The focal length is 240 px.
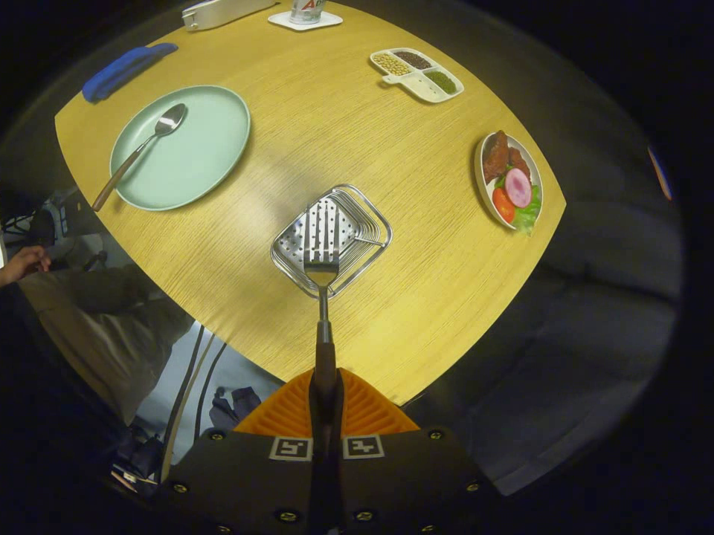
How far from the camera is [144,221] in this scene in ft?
0.742

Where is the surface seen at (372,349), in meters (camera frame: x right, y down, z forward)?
(0.026, 0.143, 0.352)

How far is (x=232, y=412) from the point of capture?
577mm

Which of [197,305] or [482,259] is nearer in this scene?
[197,305]

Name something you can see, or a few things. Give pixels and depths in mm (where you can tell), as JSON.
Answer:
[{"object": "spoon", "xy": [170, 120], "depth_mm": 195}, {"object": "fork", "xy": [321, 256]}, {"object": "wire cutlery holder", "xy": [360, 215]}, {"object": "white case", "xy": [222, 11]}, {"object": "pale green plate", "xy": [204, 148], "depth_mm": 230}, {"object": "can", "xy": [306, 16]}]

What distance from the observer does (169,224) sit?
0.240m

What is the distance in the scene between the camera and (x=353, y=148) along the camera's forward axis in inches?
11.57

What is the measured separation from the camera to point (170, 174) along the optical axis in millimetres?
222

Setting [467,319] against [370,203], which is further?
[467,319]

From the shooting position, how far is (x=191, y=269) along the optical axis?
0.259 metres

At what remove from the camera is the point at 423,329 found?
0.373m

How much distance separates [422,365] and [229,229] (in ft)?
1.285

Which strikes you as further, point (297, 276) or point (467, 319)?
point (467, 319)

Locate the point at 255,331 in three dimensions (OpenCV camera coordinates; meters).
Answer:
(-0.135, 0.098, 0.297)

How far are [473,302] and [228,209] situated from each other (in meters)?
0.417

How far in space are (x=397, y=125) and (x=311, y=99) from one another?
0.133 meters

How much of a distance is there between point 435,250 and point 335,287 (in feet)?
0.533

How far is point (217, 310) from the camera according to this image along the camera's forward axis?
0.910 ft
